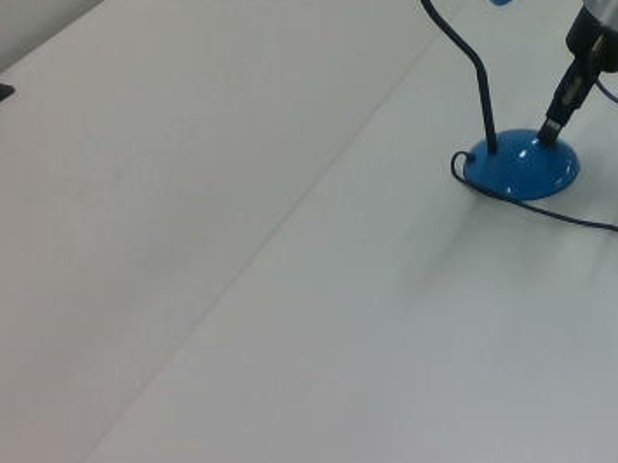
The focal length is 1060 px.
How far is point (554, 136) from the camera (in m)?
1.251
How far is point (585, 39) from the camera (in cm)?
114.8
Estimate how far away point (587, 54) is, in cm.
115.3
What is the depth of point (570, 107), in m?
1.166
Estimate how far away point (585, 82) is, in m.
1.168
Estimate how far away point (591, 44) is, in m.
1.147
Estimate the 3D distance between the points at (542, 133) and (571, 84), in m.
0.094
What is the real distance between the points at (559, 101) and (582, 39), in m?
0.072
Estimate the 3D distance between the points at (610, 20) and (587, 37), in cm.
3.8
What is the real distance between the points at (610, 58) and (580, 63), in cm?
3.3
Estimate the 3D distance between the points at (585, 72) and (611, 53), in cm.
3.6
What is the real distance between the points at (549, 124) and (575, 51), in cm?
10.9
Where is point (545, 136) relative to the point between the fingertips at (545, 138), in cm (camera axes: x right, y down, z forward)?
-0.1, -0.1, -1.7
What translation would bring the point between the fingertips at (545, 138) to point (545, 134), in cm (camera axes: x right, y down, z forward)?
-0.1, -0.3, -1.7
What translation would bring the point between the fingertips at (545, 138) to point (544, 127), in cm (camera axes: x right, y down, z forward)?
-0.3, -1.1, -1.5
